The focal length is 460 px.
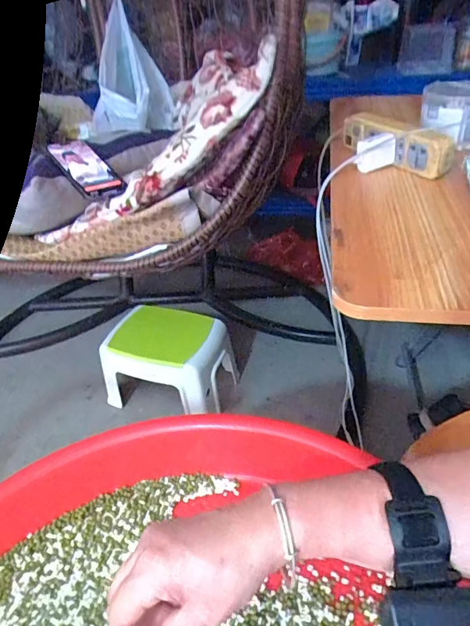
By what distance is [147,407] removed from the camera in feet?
4.121

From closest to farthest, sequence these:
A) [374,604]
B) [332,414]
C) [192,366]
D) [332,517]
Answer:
[332,517], [374,604], [192,366], [332,414]

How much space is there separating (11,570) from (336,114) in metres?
1.167

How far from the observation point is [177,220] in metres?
0.725

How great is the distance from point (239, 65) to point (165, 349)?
0.685m

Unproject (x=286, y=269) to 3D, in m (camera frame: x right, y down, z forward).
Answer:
(0.194, -0.162, 1.716)

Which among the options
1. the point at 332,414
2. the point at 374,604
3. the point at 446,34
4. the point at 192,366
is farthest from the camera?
the point at 446,34

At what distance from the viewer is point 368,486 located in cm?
31.5

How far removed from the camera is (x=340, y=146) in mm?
811

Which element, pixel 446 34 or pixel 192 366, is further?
pixel 446 34

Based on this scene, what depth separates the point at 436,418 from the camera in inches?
38.03

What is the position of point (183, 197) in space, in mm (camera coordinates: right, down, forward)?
(-75, -170, 677)

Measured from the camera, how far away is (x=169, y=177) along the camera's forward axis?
2.319ft

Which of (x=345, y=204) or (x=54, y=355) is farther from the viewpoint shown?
(x=54, y=355)

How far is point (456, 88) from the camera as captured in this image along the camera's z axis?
0.734 metres

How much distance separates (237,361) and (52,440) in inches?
20.87

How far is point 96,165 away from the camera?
80.7cm

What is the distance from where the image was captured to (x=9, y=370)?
52.56 inches

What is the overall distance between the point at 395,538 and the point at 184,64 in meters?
1.407

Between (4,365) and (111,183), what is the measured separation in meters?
0.840

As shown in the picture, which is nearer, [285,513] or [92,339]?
[285,513]

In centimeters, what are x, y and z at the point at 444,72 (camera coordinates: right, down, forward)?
(72.3, -83.1, 158.6)

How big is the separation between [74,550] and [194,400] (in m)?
0.669
